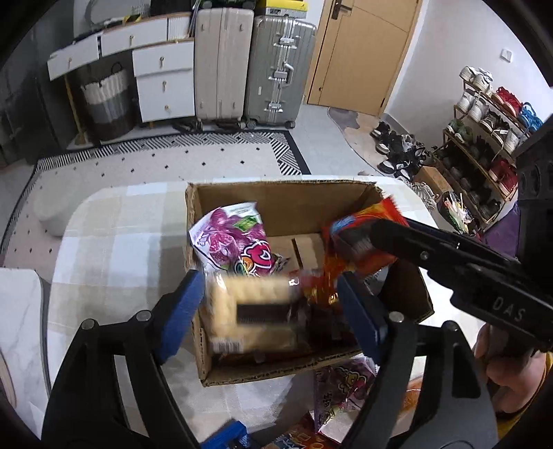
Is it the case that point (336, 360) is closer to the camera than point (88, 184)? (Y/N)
Y.
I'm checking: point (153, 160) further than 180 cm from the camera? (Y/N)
N.
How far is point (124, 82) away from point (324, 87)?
Close to 166.7 cm.
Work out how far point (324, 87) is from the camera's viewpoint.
Estimated at 169.1 cm.
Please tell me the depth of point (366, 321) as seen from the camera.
It's about 6.7 cm away.
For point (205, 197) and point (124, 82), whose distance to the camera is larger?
Point (124, 82), it's more distant.
